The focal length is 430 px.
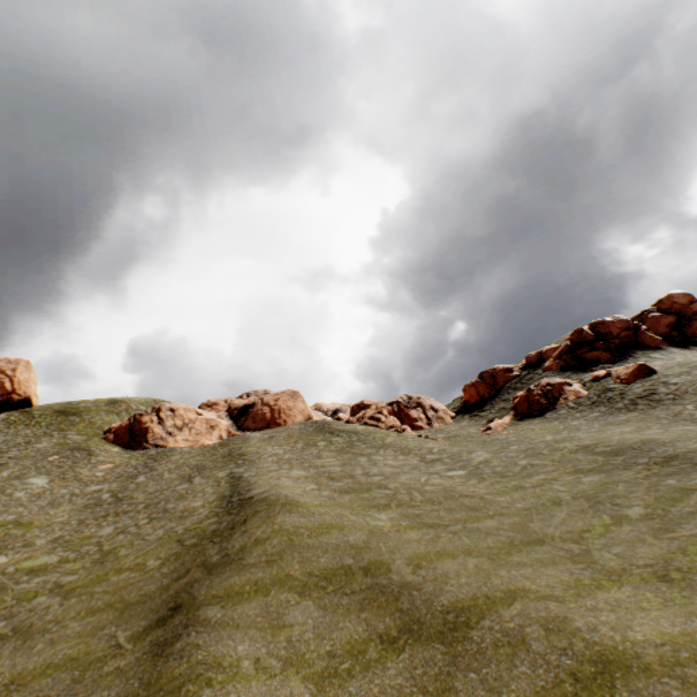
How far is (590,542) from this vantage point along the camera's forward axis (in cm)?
1420

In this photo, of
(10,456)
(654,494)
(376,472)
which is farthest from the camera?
(10,456)

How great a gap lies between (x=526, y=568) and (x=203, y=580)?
10.4 metres

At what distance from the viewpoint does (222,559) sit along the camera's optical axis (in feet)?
53.2

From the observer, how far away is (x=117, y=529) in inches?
951

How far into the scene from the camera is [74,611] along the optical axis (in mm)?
15316

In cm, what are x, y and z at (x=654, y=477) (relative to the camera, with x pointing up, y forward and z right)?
(-549, 1857, 1295)

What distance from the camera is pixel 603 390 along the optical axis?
37211 millimetres

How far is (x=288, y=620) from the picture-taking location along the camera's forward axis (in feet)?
38.4

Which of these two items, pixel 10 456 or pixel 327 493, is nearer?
pixel 327 493

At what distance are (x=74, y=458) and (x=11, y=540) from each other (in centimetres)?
1950

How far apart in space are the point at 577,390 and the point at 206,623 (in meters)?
37.2

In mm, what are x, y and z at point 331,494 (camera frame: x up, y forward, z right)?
(-7672, 22501, -903)

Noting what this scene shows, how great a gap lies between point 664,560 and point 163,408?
52153 mm

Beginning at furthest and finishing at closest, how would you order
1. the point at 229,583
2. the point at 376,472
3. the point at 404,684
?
the point at 376,472, the point at 229,583, the point at 404,684

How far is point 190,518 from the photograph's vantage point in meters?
23.4

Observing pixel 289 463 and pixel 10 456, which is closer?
pixel 289 463

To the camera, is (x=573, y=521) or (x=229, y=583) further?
(x=573, y=521)

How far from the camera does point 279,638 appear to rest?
1109cm

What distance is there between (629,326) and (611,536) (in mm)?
38994

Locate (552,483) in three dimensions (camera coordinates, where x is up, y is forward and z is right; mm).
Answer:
(-6620, 21197, 9887)

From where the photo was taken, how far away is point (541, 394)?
41419 millimetres

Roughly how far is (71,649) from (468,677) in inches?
457
